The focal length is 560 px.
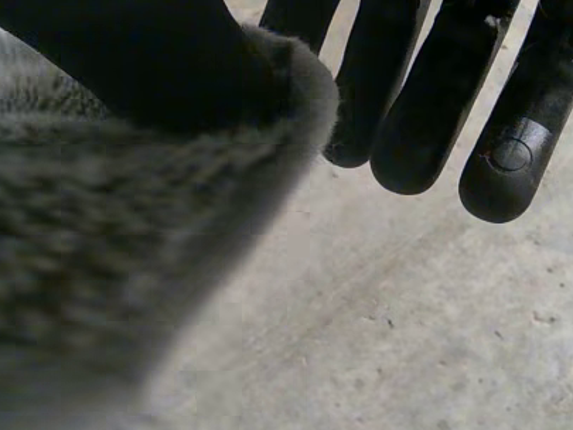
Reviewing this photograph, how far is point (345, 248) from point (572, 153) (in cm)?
31.2

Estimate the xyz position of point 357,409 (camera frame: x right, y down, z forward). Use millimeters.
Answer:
(82, 225, 642)

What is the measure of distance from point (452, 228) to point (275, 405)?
0.31 m

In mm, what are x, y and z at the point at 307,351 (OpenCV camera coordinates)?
(27, 166, 683)

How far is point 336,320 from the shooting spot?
0.69 meters

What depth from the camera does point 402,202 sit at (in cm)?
72.0

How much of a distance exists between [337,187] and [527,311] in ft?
0.94

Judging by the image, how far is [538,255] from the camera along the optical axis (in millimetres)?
647

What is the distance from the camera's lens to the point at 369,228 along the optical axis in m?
0.72

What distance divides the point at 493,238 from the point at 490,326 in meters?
0.11

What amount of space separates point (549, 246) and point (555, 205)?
54 millimetres

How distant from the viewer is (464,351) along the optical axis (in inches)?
24.87

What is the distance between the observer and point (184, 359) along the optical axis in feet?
2.38

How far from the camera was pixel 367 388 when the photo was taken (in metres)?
0.65

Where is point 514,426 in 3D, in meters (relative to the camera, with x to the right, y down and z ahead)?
(0.248, 0.230, 0.590)

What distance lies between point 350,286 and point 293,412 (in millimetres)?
164

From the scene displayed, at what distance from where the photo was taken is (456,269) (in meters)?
0.67

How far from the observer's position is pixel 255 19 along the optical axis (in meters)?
0.91
